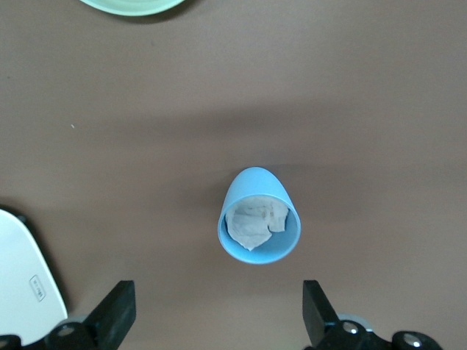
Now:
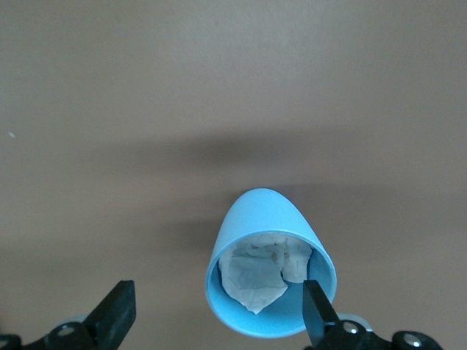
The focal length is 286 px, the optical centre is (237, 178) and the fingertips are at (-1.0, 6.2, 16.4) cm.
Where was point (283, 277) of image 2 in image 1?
[269, 228]
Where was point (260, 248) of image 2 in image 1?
[254, 208]
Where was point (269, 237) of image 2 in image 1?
[260, 201]
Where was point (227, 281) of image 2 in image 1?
[231, 230]
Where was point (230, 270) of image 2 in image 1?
[232, 223]
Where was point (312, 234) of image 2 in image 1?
[289, 200]
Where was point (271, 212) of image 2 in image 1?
[262, 183]
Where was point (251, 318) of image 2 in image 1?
[247, 253]
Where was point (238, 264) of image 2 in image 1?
[238, 219]
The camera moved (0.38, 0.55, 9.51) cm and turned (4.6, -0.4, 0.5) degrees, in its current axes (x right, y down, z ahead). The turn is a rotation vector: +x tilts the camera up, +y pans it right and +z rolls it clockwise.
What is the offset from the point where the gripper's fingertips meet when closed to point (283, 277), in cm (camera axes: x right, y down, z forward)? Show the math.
Same point in image 1: (269, 228)
Lens distortion: small
With the camera's turn undone = (269, 228) rotated by (-4.6, 0.4, -0.5) degrees = (272, 252)
Shift in y = 252 - 277 = -25 px
Pixels from centre = 252 - 178 = 74 px
Depth = (focal length * move down - pixels from centre * move ahead) / shift = (286 * 0.55 - 74 * 9.51) / (-25) = (157.3 - 703.74) / (-25) = -546.44 / (-25) = 21.9 cm
Right of the camera = (x - centre x) * depth / focal length = (283 - 237) * 21.9 / 286 = 3.5 cm
Down from the camera = (y - centre y) * depth / focal length = (277 - 178) * 21.9 / 286 = 7.6 cm
From the fingertips = (right, down, depth) - fingertips = (3.5, 7.6, 21.9) - (-1.0, 6.2, 16.4) = (4.5, 1.4, 5.5) cm
Is that point where the fingertips would close? no
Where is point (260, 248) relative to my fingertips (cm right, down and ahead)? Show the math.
Same point in image 1: (254, 208)
Lens distortion: small
With the camera's turn undone = (254, 208) rotated by (-4.6, 0.4, -0.5) degrees = (257, 231)
Shift in y = 231 - 248 = -17 px
Pixels from centre = 231 - 178 = 53 px
Depth = (focal length * move down - pixels from centre * move ahead) / shift = (286 * 0.55 - 53 * 9.51) / (-17) = (157.3 - 504.03) / (-17) = -346.73 / (-17) = 20.4 cm
Right of the camera = (x - centre x) * depth / focal length = (260 - 237) * 20.4 / 286 = 1.6 cm
Down from the camera = (y - centre y) * depth / focal length = (248 - 178) * 20.4 / 286 = 5.0 cm
From the fingertips = (right, down, depth) - fingertips = (1.6, 5.0, 20.4) - (-1.0, 6.2, 16.4) = (2.6, -1.2, 4.0) cm
Is that point where the fingertips would close? no
